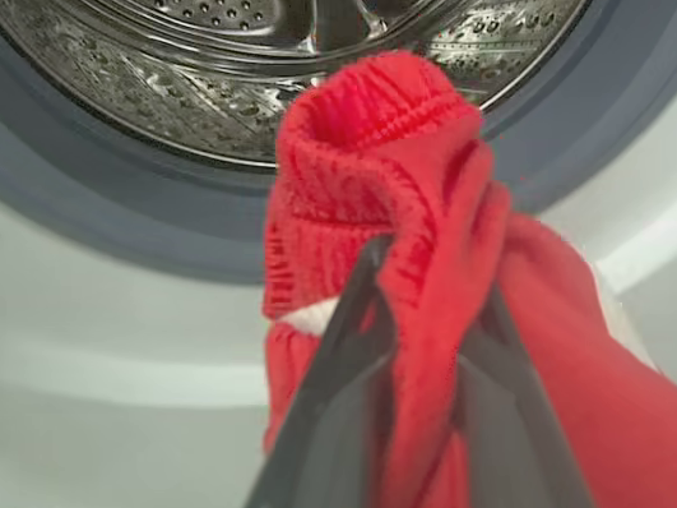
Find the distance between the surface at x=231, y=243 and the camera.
It's roughly 31.8 cm from the lens.

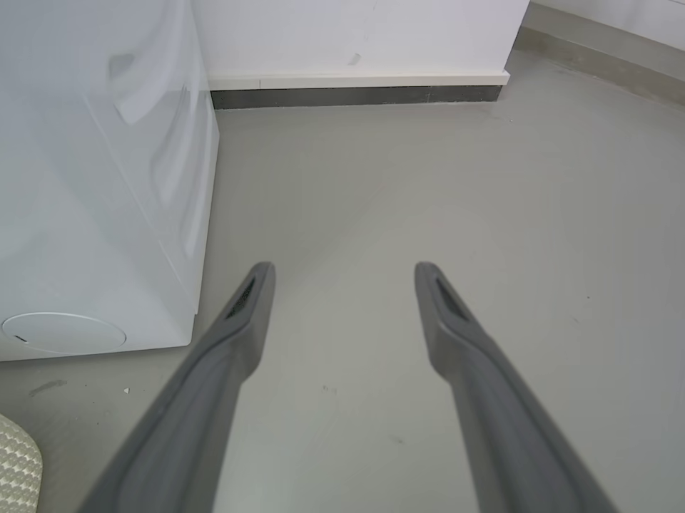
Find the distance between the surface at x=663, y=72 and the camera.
It's roughly 92.7 cm from the lens.

